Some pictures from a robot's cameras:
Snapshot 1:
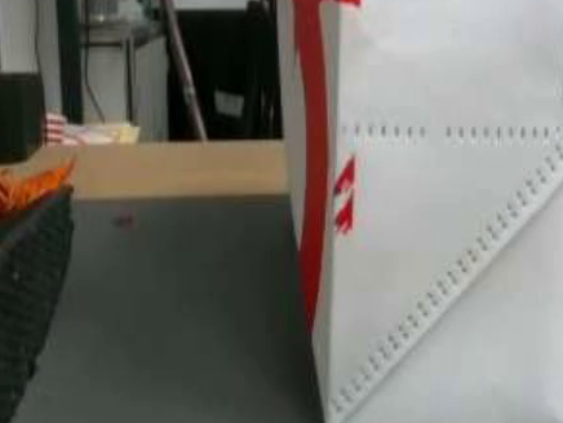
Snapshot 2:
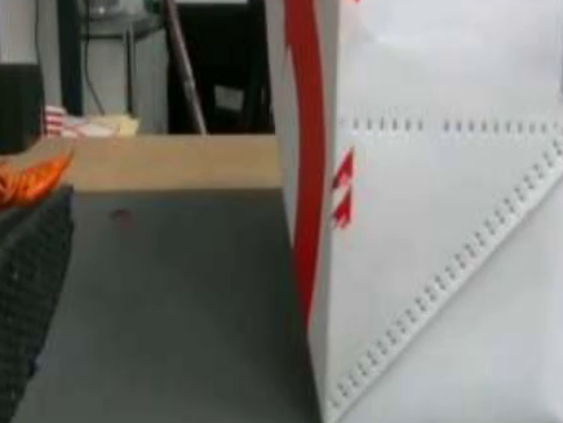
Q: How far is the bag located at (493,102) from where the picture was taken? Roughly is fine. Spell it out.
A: twenty-three centimetres
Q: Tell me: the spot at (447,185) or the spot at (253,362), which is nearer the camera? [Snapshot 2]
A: the spot at (447,185)
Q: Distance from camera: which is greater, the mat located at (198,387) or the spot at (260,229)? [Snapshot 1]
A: the spot at (260,229)
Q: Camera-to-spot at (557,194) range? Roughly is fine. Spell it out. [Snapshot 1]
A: twenty-four centimetres
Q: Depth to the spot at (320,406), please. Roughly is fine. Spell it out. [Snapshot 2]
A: twenty-five centimetres
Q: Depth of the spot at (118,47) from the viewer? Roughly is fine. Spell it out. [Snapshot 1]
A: one hundred eighty-eight centimetres
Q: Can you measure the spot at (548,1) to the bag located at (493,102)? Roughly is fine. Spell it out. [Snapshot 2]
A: three centimetres
